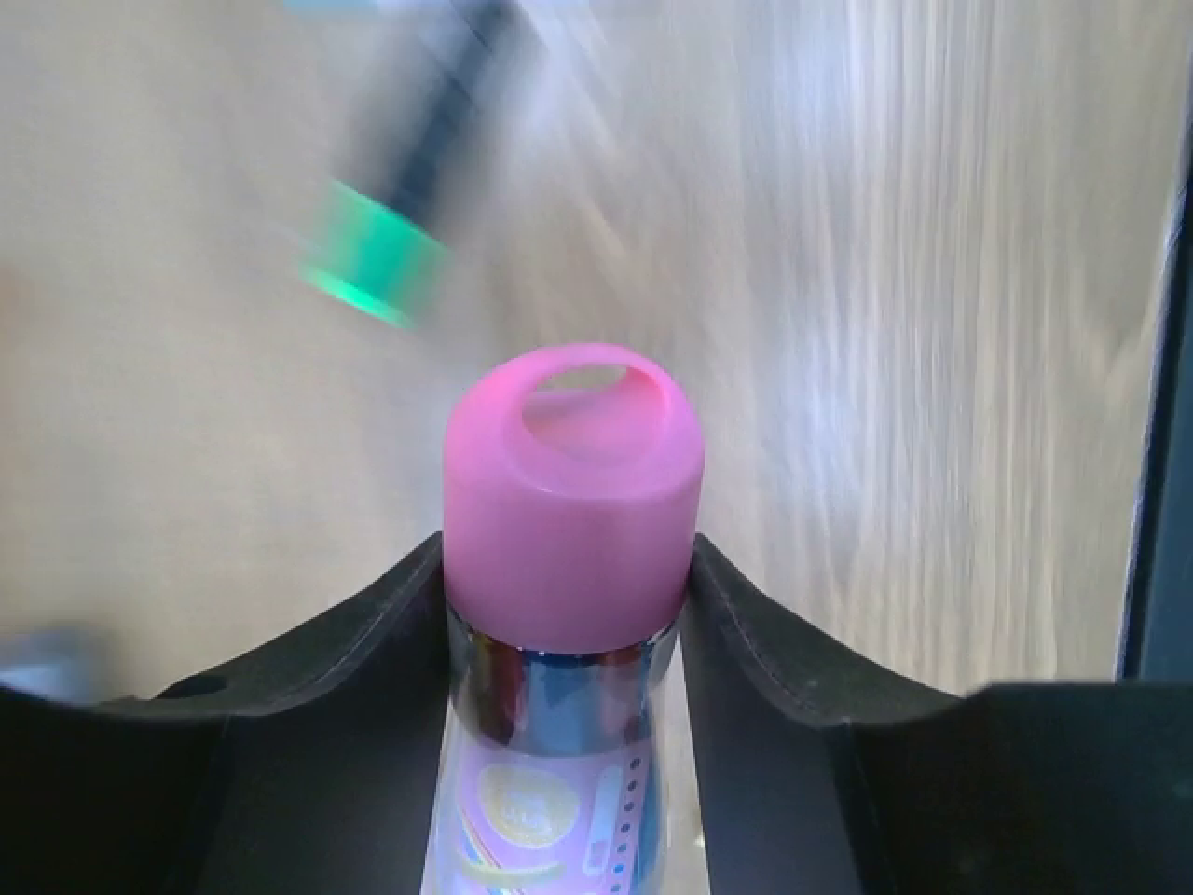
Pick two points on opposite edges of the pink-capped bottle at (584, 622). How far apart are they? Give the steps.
Real size ≈ 3.8 cm
Opposite edges: (449, 616), (673, 627)
Size in pixels = √((673 - 449)² + (627 - 616)²) = 224 px
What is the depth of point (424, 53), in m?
0.234
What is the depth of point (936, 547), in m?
0.275
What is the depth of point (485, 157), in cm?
24.2
